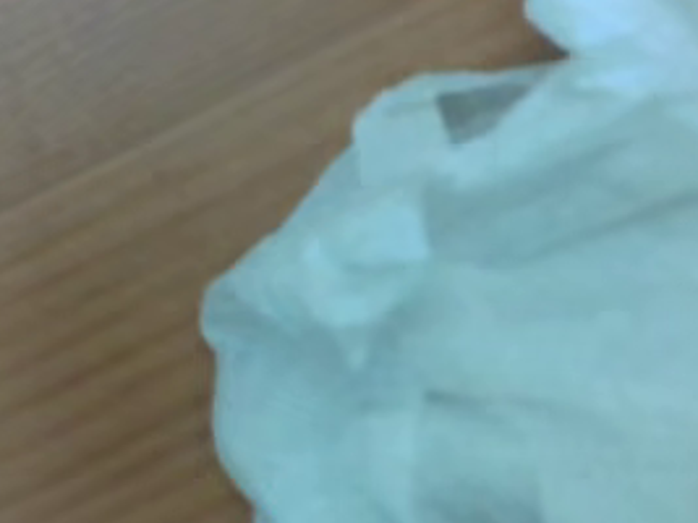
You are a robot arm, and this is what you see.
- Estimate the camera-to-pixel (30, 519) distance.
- Around 5.0 inches
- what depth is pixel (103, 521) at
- Around 5.1 inches
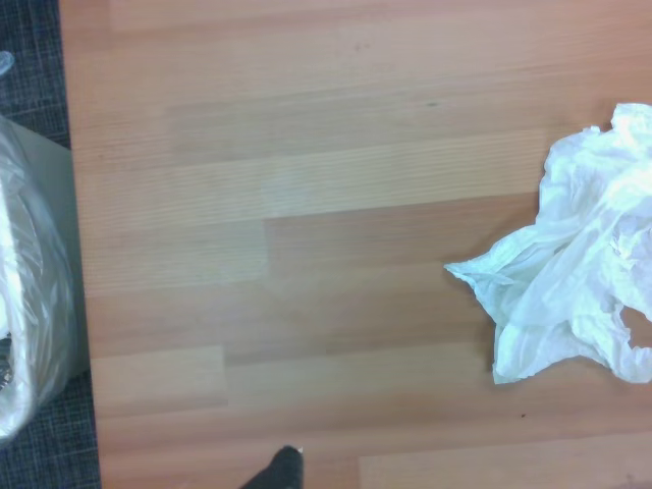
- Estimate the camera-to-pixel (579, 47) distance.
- Around 16.9 inches
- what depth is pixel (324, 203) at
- Around 16.7 inches
